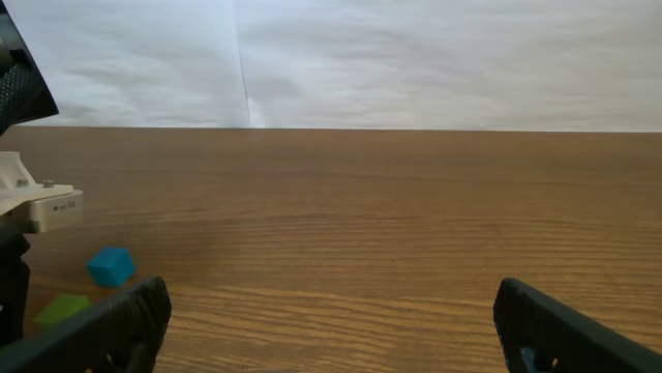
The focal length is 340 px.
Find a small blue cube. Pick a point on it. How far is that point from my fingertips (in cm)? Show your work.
Where the fingertips would meet: pixel (330, 294), depth ≈ 9.9 cm
Small blue cube: pixel (111, 267), depth ≈ 31.9 cm
Forward = object depth − fingertip depth = 31.9 − 9.9 = 22.0 cm
Right of the fingertips ≈ -20.7 cm
Down from the fingertips ≈ 4.3 cm
Distance = √(forward² + right² + down²) = √(22.0² + (-20.7)² + 4.3²) = 30.5 cm
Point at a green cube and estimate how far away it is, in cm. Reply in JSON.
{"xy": [67, 305], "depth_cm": 27.5}
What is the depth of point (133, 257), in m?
0.363
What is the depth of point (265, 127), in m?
0.651
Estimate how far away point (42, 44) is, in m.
0.606
